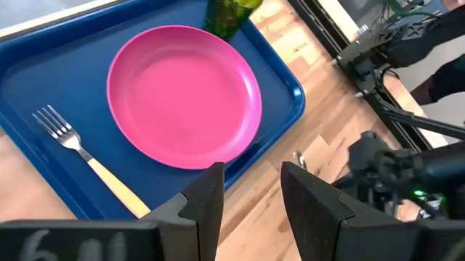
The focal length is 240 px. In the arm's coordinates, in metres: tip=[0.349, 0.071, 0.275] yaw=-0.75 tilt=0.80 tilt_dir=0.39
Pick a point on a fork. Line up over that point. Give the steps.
Fork: pixel (52, 122)
Going straight down, the gripper lands at: (168, 206)
Error right in the image: about -0.170 m
Error up in the image: about 0.109 m
Image right, in the arm's axes = (cos(yaw), sin(yaw)) = (cos(-0.75), sin(-0.75)) = (0.732, -0.682)
Image up, in the arm's axes = (-sin(yaw), cos(yaw)) = (0.682, 0.732)
Move = error right * image right + error up * image up = -0.170 * (0.732, -0.682) + 0.109 * (0.682, 0.732) = (-0.050, 0.196) m
Target = tip + move = (0.349, 0.071) + (-0.050, 0.196) = (0.299, 0.267) m
Distance to move = sqrt((-0.050)^2 + 0.196^2) = 0.202 m
Already lined up (within 0.02 m)? 0.202 >= 0.02, so no
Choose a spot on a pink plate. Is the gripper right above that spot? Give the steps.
Pink plate: pixel (183, 90)
Going straight down, the gripper lands at: (168, 206)
Error right in the image: about 0.005 m
Error up in the image: about 0.193 m
Image right, in the arm's axes = (cos(yaw), sin(yaw)) = (cos(-0.75), sin(-0.75)) = (0.732, -0.682)
Image up, in the arm's axes = (-sin(yaw), cos(yaw)) = (0.682, 0.732)
Move = error right * image right + error up * image up = 0.005 * (0.732, -0.682) + 0.193 * (0.682, 0.732) = (0.135, 0.138) m
Target = tip + move = (0.349, 0.071) + (0.135, 0.138) = (0.484, 0.209) m
Distance to move = sqrt(0.135^2 + 0.138^2) = 0.193 m
Lined up (within 0.02 m)? 0.193 >= 0.02, so no
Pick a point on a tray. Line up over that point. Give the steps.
Tray: pixel (55, 60)
Going straight down, the gripper lands at: (168, 206)
Error right in the image: about -0.188 m
Error up in the image: about 0.206 m
Image right, in the arm's axes = (cos(yaw), sin(yaw)) = (cos(-0.75), sin(-0.75)) = (0.732, -0.682)
Image up, in the arm's axes = (-sin(yaw), cos(yaw)) = (0.682, 0.732)
Move = error right * image right + error up * image up = -0.188 * (0.732, -0.682) + 0.206 * (0.682, 0.732) = (0.003, 0.279) m
Target = tip + move = (0.349, 0.071) + (0.003, 0.279) = (0.352, 0.350) m
Distance to move = sqrt(0.003^2 + 0.279^2) = 0.279 m
Already lined up (within 0.02 m)? 0.279 >= 0.02, so no
